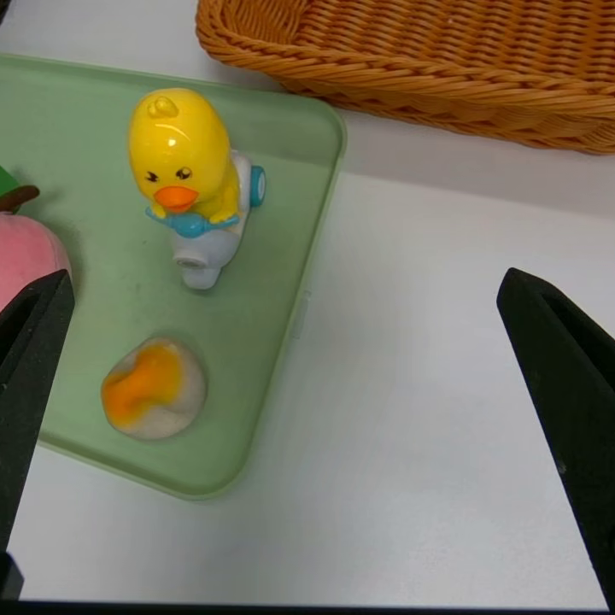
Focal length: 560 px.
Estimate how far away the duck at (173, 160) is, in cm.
28.0
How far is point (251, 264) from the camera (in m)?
0.363
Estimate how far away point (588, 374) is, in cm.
8.7
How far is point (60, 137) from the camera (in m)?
0.424
